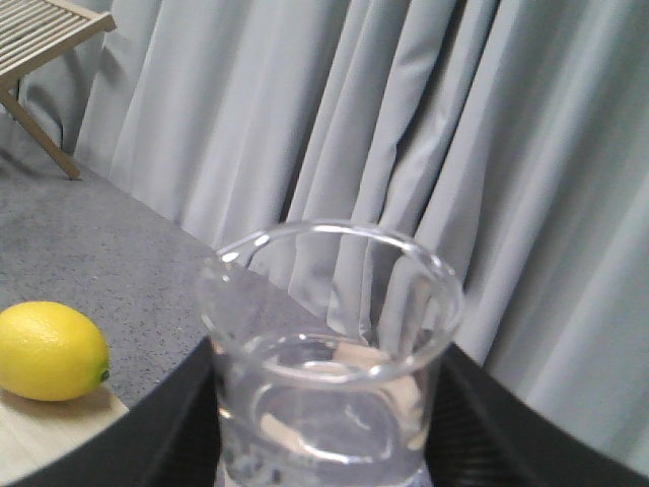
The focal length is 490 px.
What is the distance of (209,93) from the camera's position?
2.551ft

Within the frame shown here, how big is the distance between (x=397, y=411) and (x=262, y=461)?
0.025 meters

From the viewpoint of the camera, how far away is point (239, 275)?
0.099 metres

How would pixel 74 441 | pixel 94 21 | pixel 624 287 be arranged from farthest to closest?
1. pixel 94 21
2. pixel 624 287
3. pixel 74 441

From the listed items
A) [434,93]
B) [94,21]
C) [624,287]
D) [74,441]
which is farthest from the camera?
[94,21]

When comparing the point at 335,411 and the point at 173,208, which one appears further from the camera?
the point at 173,208

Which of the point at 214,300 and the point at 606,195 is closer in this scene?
the point at 214,300

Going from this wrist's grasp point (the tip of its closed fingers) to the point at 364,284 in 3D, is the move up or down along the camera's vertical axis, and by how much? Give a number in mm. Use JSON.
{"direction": "up", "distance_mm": 20}

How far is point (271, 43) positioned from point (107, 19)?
0.986ft

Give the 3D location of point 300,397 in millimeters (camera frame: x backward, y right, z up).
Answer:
(-75, -4, -25)

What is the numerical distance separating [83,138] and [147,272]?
0.435 m

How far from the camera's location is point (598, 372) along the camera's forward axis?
50.1cm

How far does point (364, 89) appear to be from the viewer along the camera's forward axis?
1.996 feet

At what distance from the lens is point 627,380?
49.4 cm

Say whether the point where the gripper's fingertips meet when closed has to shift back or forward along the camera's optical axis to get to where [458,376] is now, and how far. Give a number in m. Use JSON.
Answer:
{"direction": "back", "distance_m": 0.027}

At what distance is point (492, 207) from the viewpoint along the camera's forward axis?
0.565 meters

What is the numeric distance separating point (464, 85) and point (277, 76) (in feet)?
0.856

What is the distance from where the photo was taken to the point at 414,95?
0.572 meters

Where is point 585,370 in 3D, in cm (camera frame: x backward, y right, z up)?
(-50.4, 25.9, -13.9)

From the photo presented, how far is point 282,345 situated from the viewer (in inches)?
4.37

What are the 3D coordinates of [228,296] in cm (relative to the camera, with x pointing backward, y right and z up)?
(-9.7, -1.9, -1.3)

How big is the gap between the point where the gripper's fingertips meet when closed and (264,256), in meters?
0.034

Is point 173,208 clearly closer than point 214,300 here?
No

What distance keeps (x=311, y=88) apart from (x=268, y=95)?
0.062 metres

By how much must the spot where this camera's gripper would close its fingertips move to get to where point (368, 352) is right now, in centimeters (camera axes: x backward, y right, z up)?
(-0.2, 0.9, 0.3)

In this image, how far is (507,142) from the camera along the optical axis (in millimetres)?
546

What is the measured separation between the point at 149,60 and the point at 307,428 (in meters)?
0.825
